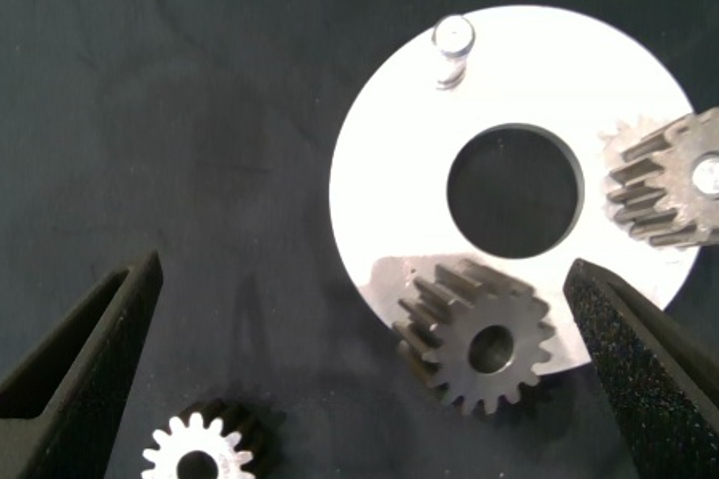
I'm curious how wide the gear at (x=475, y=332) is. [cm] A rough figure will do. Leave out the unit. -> 4
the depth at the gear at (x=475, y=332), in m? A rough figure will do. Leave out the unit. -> 0.15
